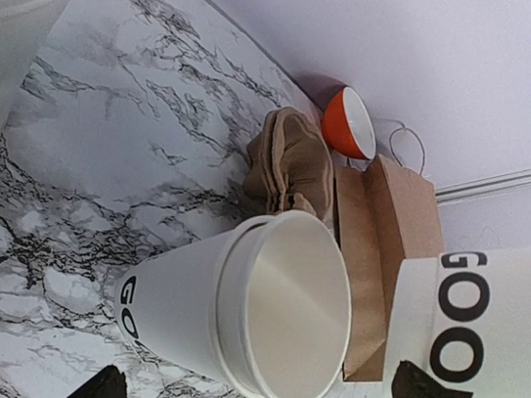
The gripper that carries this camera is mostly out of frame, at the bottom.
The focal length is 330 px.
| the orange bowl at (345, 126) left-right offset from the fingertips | right: 12.2 cm |
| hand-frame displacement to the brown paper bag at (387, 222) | right: 17.4 cm, down: 9.7 cm, forward: 31.2 cm |
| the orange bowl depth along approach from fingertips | 38.4 cm |
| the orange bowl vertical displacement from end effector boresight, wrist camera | up: 1.5 cm |
